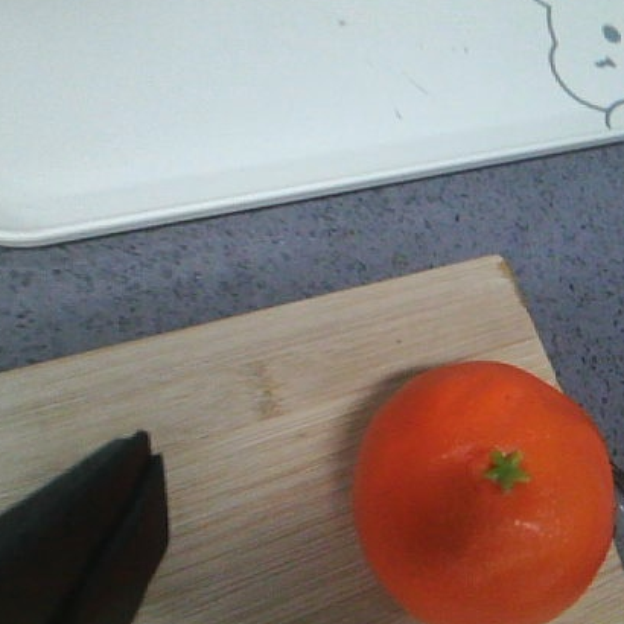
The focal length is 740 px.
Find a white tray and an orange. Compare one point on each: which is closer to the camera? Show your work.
White tray: at (93, 105), depth ≈ 26.2 cm
Orange: at (483, 486), depth ≈ 18.1 cm
Comparison: 18.1 < 26.2
Closer: orange
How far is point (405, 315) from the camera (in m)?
0.248
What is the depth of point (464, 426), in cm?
18.9
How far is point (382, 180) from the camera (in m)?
0.275
